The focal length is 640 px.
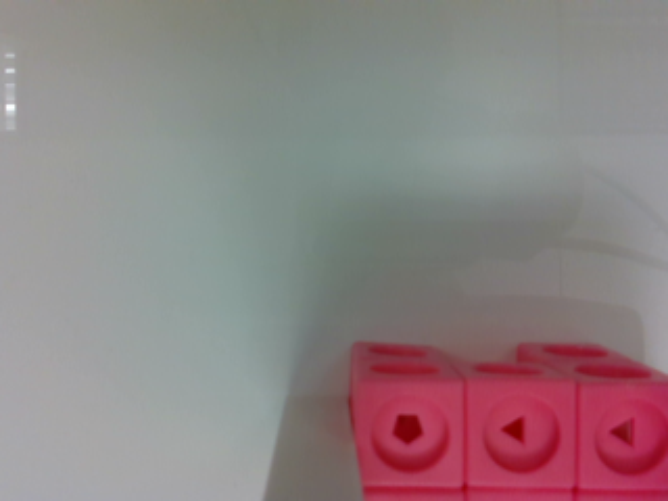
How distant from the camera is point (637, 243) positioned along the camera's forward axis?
0.15 meters

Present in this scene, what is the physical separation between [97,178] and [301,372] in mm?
66

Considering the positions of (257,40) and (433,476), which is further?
(257,40)

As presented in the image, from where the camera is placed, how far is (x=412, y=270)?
0.15 meters

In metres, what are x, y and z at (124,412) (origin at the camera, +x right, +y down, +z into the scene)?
(-0.049, 0.038, 0.150)

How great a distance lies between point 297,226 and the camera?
0.493 ft

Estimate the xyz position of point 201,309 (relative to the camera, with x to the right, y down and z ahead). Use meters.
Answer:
(-0.031, 0.014, 0.150)

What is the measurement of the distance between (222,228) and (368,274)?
36 millimetres

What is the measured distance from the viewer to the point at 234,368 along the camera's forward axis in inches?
5.93

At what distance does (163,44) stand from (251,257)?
0.175 ft

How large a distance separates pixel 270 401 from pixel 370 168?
60mm

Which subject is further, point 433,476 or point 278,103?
point 278,103

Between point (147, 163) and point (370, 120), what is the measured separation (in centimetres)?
5.3

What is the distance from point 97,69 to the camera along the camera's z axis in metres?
0.15

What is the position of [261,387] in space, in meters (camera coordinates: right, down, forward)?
(-0.017, 0.032, 0.151)

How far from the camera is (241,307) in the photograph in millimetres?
150

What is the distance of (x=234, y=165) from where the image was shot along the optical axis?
15.0 centimetres

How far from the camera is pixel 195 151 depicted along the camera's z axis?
0.15 metres

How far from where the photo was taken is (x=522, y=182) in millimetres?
151

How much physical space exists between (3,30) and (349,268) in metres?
0.10
